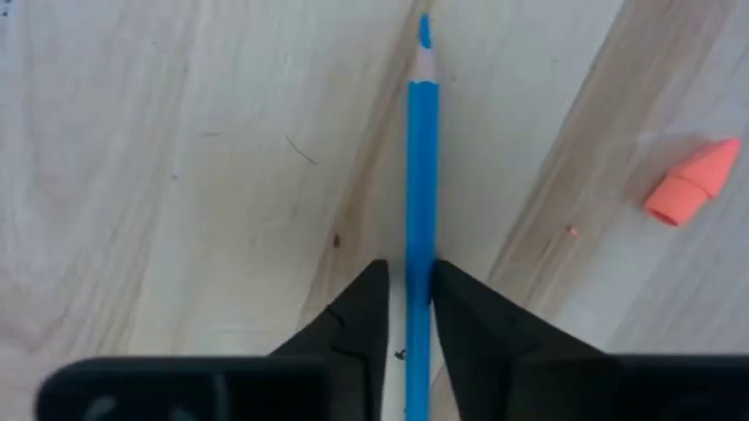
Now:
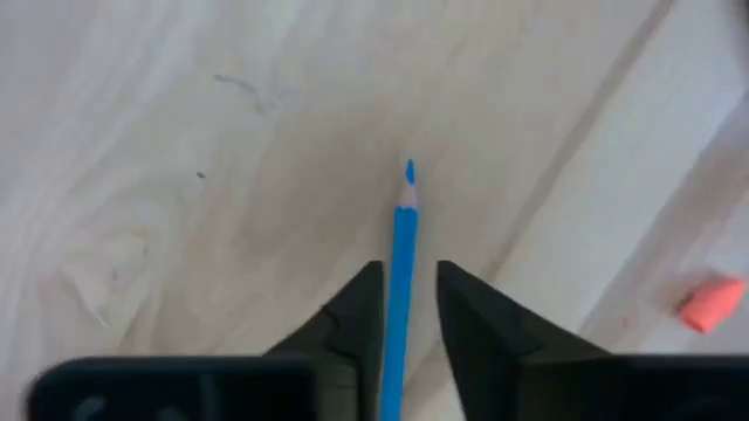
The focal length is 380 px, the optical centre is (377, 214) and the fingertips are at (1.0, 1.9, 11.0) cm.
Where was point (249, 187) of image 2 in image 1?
out of view
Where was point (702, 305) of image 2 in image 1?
[675, 188]
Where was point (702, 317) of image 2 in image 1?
[674, 204]
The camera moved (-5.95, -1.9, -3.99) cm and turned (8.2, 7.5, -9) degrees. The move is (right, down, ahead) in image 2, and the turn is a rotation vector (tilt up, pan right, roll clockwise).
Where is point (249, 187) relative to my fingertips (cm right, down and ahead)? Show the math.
Match in image 1: out of view, so can't triangulate
Depth by eye ~ 11.6 cm
Right of the camera = (x - centre x) * depth / focal length = (249 - 377) * 11.6 / 380 = -3.9 cm
Down from the camera = (y - centre y) * depth / focal length = (187 - 214) * 11.6 / 380 = -0.8 cm
Offset = (right, down, depth) - fingertips = (-3.9, -0.8, 11.6) - (1.0, 1.9, 11.0) = (-4.9, -2.7, 0.6) cm
Between the fingers? no
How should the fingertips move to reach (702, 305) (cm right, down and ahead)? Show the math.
Match in image 1: (675, 188)
Lens distortion: small
Corrected for the turn = (675, 188) rotated by (-8.2, -7.5, 9) degrees = (600, 282)
Parallax in x = 600 - 702 = -102 px
Pixels from centre = 600 - 377 = 223 px
Depth = (focal length * move right - pixels from centre * move ahead) / parallax = (380 * (-5.95) - 223 * (-3.99)) / (-102) = (-2261 - (-889.77)) / (-102) = -1371.23 / (-102) = 13.4 cm
Right of the camera ~ 11.6 cm
Down from the camera ~ 3.3 cm
Offset = (right, down, depth) - fingertips = (11.6, 3.3, 13.4) - (1.0, 1.9, 11.0) = (10.6, 1.4, 2.4) cm
Between the fingers? no
